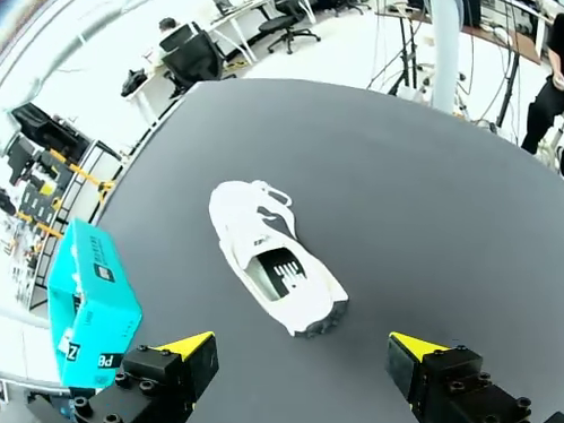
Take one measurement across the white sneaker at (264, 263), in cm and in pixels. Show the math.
True size: about 7.9 cm
Opposite edges: (240, 278), (299, 242)
Size in pixels = sqrt((299 - 240)^2 + (278 - 242)^2) = 69 px
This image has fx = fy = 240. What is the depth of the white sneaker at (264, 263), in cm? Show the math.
Depth = focal length * true size / size in pixels = 240 * 7.9 / 69 = 27.5 cm
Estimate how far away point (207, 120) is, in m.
0.601
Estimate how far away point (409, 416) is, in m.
0.224
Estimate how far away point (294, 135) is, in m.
0.450
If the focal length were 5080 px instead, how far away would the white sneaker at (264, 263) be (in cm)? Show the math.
Depth = focal length * true size / size in pixels = 5080 * 7.9 / 69 = 581.6 cm
